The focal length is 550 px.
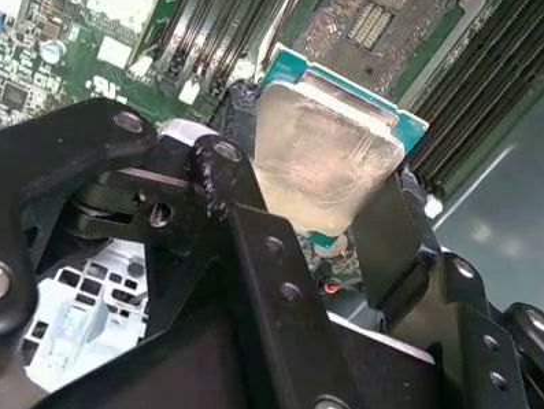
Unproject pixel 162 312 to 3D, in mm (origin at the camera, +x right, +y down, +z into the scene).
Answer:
(-20, 19, 100)

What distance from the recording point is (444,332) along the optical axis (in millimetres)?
98

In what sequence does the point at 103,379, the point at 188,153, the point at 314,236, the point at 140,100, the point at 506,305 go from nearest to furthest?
the point at 103,379, the point at 188,153, the point at 314,236, the point at 506,305, the point at 140,100

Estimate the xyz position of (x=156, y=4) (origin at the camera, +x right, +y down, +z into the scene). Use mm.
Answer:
(-43, -75, 203)

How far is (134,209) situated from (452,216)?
0.220 meters

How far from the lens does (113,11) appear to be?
9.35 inches

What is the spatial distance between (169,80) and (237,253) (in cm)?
17.7

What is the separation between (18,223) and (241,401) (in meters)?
0.037

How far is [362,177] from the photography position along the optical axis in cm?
14.9

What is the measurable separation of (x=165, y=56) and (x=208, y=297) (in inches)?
6.92

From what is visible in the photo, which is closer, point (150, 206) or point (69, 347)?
point (150, 206)

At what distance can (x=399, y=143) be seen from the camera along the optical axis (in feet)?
0.468

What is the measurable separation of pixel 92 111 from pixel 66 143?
0.043ft

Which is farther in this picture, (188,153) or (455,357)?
(188,153)

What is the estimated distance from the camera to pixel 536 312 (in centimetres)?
11.5

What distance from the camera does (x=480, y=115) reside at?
0.261 m

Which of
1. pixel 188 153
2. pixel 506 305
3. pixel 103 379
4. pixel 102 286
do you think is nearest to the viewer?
pixel 103 379

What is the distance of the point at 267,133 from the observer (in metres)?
0.142

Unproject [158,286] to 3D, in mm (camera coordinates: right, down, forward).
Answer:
(-22, 16, 105)

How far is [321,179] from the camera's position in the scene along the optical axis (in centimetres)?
15.0

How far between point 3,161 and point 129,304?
26.4 centimetres

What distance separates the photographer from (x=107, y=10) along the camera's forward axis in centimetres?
23.8

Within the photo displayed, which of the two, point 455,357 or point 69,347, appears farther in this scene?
point 69,347
